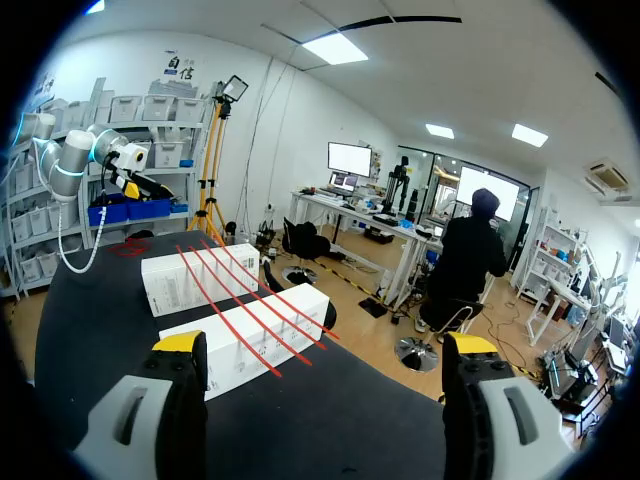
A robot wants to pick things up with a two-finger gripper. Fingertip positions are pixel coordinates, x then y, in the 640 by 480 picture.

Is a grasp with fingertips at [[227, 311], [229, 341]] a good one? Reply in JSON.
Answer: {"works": false, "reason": "slips"}

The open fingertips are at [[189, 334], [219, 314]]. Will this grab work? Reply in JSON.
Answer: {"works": false, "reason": "slips"}

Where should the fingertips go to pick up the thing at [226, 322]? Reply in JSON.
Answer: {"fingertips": [[215, 332], [242, 321]]}

